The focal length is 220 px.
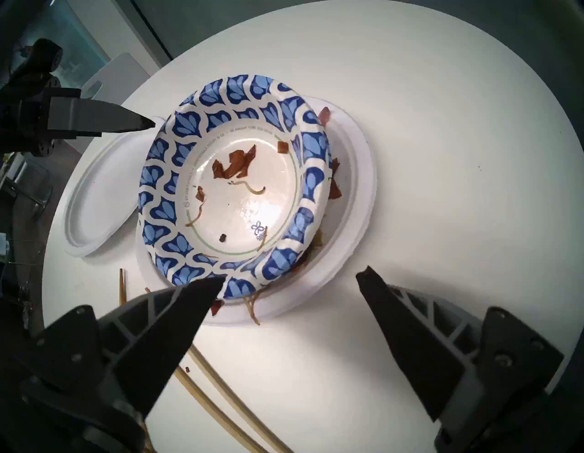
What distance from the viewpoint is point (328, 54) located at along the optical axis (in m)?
0.317

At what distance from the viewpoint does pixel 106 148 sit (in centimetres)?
37.2

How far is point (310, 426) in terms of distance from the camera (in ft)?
0.426

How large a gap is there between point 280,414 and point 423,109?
12.15 inches

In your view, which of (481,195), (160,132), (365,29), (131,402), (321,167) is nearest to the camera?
(131,402)

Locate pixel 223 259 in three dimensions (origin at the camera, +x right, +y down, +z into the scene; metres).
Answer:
(-0.057, 0.033, 0.191)

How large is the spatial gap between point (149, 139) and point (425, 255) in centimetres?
41.7

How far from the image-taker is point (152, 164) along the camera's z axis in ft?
0.658

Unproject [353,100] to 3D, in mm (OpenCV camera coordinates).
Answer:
(76, -145, 254)

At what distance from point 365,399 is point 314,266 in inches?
3.77

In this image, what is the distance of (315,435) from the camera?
12.6 cm

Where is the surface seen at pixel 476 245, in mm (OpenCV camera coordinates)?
(141, 18, 149)

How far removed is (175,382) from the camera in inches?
6.63

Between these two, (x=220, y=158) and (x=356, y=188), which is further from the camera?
(x=220, y=158)

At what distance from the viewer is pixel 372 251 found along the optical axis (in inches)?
6.76

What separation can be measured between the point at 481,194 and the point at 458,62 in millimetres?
213

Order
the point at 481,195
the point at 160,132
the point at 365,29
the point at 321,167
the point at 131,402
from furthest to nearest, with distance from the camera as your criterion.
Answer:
the point at 365,29
the point at 160,132
the point at 481,195
the point at 321,167
the point at 131,402

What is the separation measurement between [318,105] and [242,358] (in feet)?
0.828

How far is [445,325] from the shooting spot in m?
0.065

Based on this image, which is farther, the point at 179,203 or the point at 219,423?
the point at 179,203

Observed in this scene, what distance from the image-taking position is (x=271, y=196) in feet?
0.636

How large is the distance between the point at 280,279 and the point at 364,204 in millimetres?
85

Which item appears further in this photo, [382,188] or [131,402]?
[382,188]
